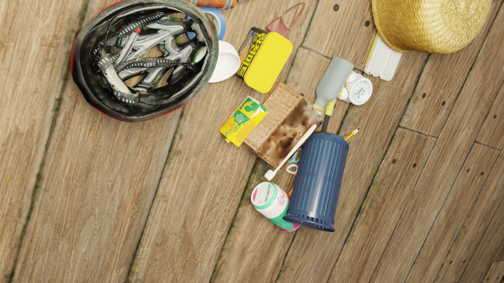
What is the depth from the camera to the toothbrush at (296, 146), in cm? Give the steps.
Opposite edges: (317, 125), (266, 178)
Physical span across the view ≈ 18.1 cm
Span in pixels = √((317 - 266)² + (178 - 125)²) = 74 px
Focal length ≈ 400 px
Depth = focal length × physical span / span in pixels = 400 × 18.1 / 74 = 97.8 cm
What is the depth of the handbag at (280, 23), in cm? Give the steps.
Opposite edges: (303, 2), (281, 35)
Physical span across the view ≈ 9.6 cm
Span in pixels = √((303 - 281)² + (35 - 2)²) = 40 px
Depth = focal length × physical span / span in pixels = 400 × 9.6 / 40 = 96.0 cm
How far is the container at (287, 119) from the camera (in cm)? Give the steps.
Opposite edges: (304, 97), (257, 156)
Physical span across the view ≈ 19.3 cm
Span in pixels = √((304 - 257)² + (156 - 97)²) = 75 px
Depth = focal length × physical span / span in pixels = 400 × 19.3 / 75 = 102.9 cm
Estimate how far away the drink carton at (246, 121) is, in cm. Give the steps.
Opposite edges: (259, 102), (226, 141)
Physical span across the view ≈ 12.7 cm
Span in pixels = √((259 - 226)² + (141 - 102)²) = 51 px
Depth = focal length × physical span / span in pixels = 400 × 12.7 / 51 = 99.6 cm
